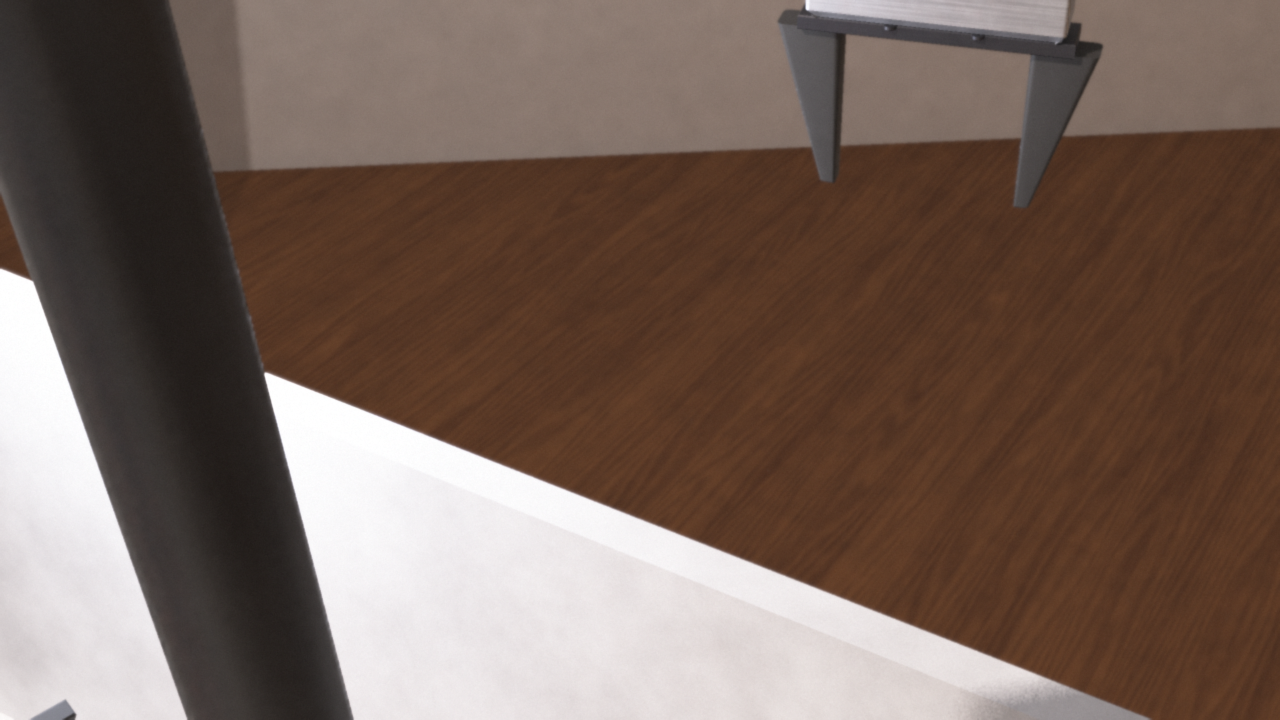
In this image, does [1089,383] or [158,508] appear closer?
[158,508]

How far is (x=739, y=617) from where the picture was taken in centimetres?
63.7

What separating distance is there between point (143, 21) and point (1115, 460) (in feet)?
8.405

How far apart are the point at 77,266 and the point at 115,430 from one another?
0.045m

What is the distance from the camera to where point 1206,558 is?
255.2 cm

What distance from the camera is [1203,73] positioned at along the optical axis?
368.2 centimetres

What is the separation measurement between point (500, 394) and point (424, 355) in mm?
169

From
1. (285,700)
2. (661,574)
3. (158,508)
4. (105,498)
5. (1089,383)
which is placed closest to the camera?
(158,508)

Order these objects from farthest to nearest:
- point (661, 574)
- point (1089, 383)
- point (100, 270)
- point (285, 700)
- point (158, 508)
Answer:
point (1089, 383)
point (661, 574)
point (285, 700)
point (158, 508)
point (100, 270)

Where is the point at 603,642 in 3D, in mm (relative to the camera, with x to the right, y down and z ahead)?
(-14, 107, 680)

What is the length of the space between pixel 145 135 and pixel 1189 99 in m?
3.624

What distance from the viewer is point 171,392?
373mm

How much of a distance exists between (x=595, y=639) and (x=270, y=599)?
27.4cm

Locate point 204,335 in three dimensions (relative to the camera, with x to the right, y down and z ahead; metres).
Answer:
(-0.090, -0.005, 0.371)

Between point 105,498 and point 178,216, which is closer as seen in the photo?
point 178,216

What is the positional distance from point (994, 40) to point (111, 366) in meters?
0.418

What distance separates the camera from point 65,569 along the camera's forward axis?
2.806 ft

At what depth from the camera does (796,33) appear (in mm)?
710

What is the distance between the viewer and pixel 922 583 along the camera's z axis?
2483 millimetres

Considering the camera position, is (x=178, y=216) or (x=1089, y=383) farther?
(x=1089, y=383)

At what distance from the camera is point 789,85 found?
3542 mm

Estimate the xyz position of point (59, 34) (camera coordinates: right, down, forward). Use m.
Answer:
(-0.103, -0.058, 0.318)

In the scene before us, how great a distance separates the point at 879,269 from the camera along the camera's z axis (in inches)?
126.56
